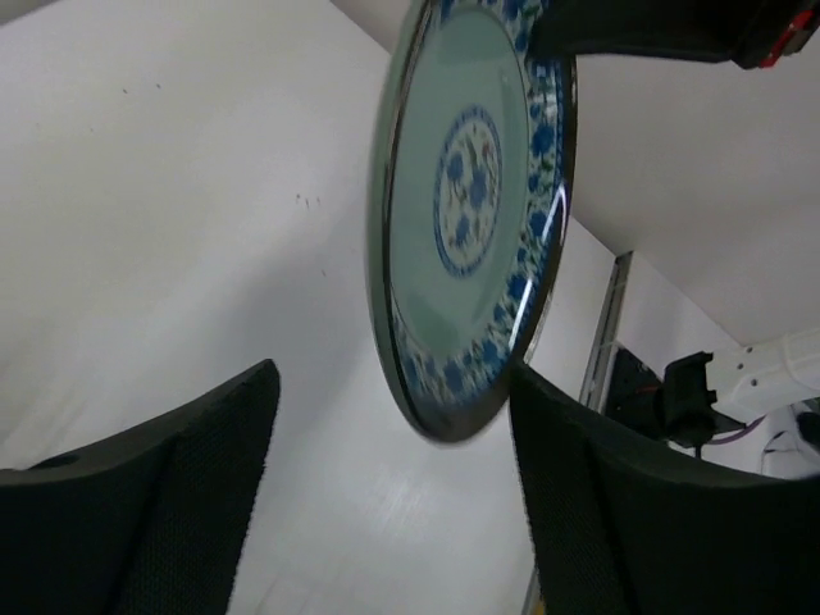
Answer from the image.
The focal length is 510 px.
Input: so is the plate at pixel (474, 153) left of the tool tip or what
Return a boolean.
Output: False
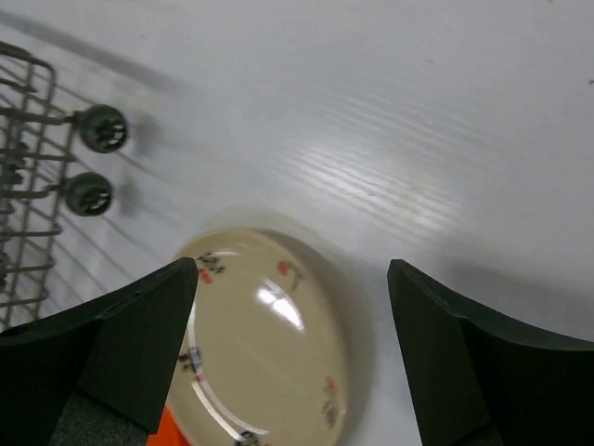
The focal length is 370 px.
Input: so is the dish rack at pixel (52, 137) left of the tool tip or what
Return a boolean.
Output: True
